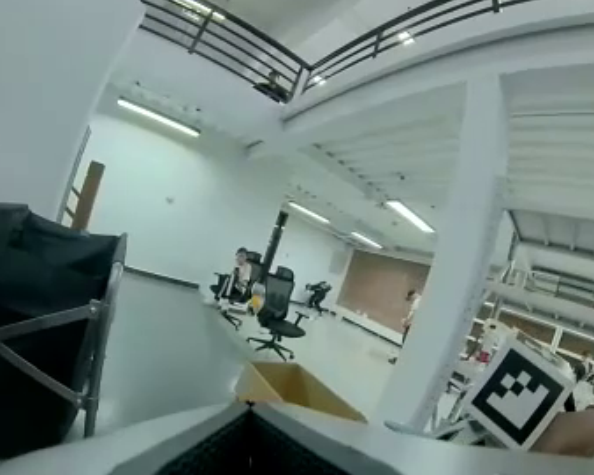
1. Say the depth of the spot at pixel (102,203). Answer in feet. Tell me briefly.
Along the camera's viewing axis, the spot at pixel (102,203) is 10.4 feet out.
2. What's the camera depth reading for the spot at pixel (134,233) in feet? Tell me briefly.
The range from the camera to the spot at pixel (134,233) is 11.4 feet.
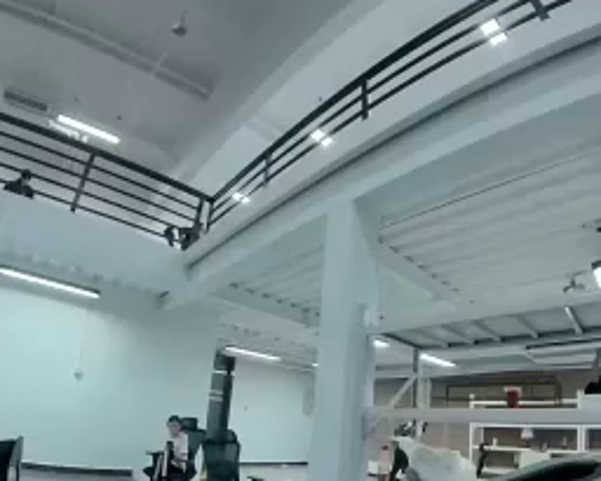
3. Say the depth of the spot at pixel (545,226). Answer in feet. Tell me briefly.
Along the camera's viewing axis, the spot at pixel (545,226) is 8.2 feet out.
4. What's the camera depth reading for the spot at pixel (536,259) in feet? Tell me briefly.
The range from the camera to the spot at pixel (536,259) is 9.6 feet.
